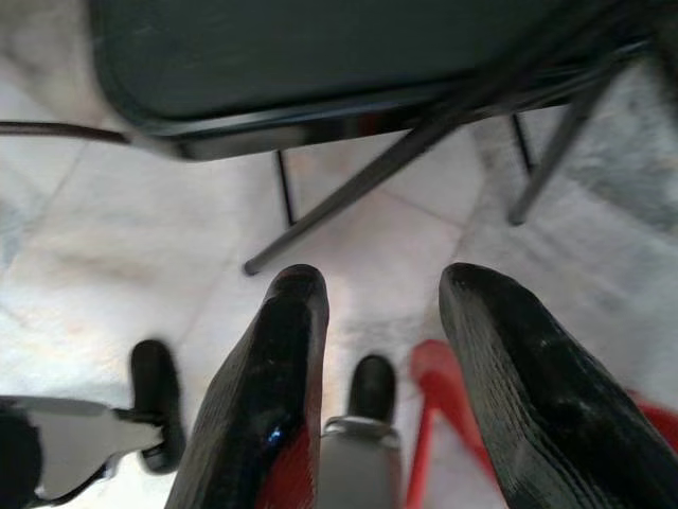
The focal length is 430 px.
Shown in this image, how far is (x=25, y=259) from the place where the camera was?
69.9cm

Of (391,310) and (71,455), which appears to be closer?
(71,455)

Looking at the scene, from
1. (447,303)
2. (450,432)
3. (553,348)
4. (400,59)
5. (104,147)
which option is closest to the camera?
(553,348)

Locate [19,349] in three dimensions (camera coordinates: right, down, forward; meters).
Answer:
(-0.502, 0.151, 0.674)

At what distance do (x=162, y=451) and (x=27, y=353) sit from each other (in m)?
0.283

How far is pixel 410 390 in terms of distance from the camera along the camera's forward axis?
24.93 inches

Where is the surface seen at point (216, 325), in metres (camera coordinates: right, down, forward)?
(-0.186, 0.111, 0.661)

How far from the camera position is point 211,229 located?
68.6cm

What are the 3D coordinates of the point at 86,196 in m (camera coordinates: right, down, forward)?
(-0.419, -0.095, 0.712)

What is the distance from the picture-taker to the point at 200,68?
10.94 inches

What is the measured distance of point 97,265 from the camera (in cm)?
68.8

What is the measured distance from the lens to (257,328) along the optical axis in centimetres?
7.0

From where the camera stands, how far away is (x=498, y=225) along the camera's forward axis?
0.668 metres

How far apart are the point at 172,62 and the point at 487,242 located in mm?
527

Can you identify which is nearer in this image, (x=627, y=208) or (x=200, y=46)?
(x=200, y=46)

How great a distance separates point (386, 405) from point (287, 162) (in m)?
0.401

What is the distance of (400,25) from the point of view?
0.910 feet

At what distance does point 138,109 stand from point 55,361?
22.22 inches

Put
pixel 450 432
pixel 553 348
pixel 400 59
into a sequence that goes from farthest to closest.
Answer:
pixel 450 432 → pixel 400 59 → pixel 553 348

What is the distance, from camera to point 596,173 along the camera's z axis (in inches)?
26.59

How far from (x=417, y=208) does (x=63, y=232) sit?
58.2cm

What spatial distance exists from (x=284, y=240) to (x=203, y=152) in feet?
0.731
